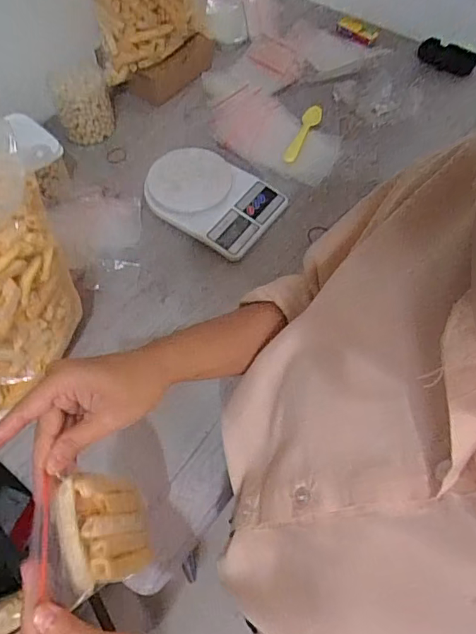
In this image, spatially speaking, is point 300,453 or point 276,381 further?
point 276,381

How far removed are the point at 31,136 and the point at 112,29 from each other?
0.260 meters

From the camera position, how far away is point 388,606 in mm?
229

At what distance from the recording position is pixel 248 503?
35.4 centimetres

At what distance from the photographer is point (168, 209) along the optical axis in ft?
2.420

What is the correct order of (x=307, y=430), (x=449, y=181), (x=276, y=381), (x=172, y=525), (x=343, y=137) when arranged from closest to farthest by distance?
(x=449, y=181)
(x=307, y=430)
(x=276, y=381)
(x=172, y=525)
(x=343, y=137)

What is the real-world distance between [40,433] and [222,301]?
0.423m

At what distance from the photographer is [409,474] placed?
231 millimetres

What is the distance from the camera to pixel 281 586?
30.0cm

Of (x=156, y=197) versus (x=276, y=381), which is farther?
(x=156, y=197)

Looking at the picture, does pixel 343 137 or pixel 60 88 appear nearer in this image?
pixel 60 88

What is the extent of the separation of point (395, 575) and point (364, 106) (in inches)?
33.15

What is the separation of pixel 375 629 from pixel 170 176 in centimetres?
66.5

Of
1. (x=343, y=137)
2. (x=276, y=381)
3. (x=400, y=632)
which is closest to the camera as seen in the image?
(x=400, y=632)

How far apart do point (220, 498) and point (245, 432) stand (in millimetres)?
215

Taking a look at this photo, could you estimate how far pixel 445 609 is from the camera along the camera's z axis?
208 millimetres

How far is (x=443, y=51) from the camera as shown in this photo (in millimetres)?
954

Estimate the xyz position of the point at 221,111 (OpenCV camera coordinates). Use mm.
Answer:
(-30, -353, 829)

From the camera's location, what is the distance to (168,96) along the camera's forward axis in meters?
0.940

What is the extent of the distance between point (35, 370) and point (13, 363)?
1.43 inches

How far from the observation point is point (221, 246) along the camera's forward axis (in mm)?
718

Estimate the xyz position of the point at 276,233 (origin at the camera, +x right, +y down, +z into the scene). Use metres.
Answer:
(0.059, -0.129, 0.734)

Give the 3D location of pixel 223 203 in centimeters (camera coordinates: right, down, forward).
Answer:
(-2.4, -17.7, 74.4)
